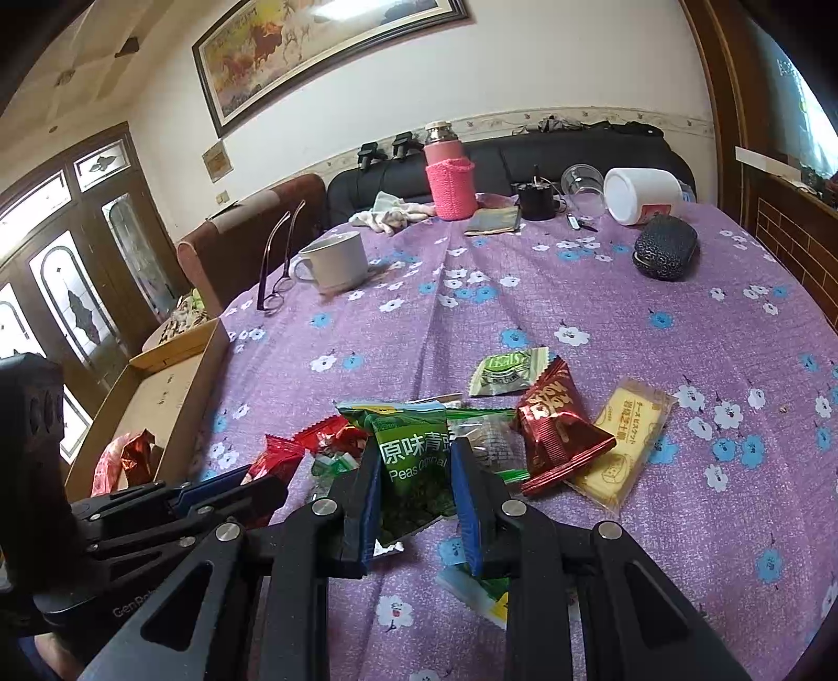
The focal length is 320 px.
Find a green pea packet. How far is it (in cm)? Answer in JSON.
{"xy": [507, 372], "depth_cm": 19.8}
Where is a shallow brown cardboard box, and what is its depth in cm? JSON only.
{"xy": [161, 393], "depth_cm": 33.1}
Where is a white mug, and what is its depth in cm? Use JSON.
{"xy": [335, 259], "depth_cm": 37.1}
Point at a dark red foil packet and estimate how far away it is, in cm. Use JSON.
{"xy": [560, 436], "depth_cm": 14.2}
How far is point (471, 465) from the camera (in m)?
0.101
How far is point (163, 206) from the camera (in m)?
2.282
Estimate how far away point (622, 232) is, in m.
0.346
